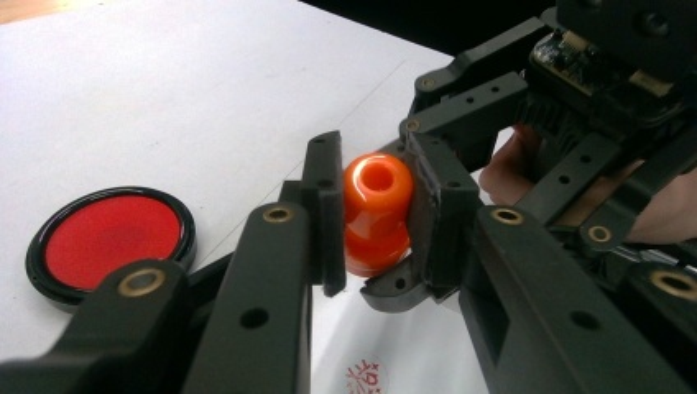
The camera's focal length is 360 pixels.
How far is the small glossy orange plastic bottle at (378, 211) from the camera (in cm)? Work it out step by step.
Real size: about 3.5 cm
Edge pixels: (378, 153), (378, 273)
Size in pixels = 273 - 153 = 120 px
Distance = focal length * real size / size in pixels = 360 * 3.5 / 120 = 10.5 cm
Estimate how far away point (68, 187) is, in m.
0.20
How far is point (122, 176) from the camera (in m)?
0.21
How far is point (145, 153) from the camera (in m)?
0.23
